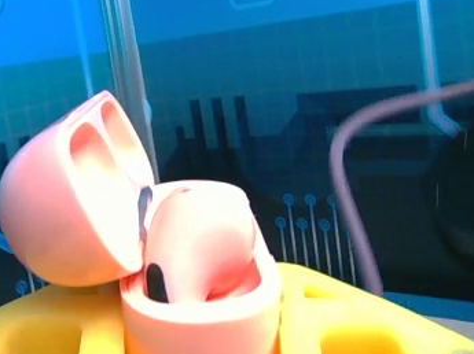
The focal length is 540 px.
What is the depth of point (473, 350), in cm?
6.4
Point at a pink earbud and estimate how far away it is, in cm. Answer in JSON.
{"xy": [201, 238], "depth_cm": 6.8}
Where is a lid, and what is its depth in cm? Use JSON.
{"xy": [69, 190], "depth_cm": 5.9}
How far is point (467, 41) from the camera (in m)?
0.672
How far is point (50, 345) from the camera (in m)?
0.068
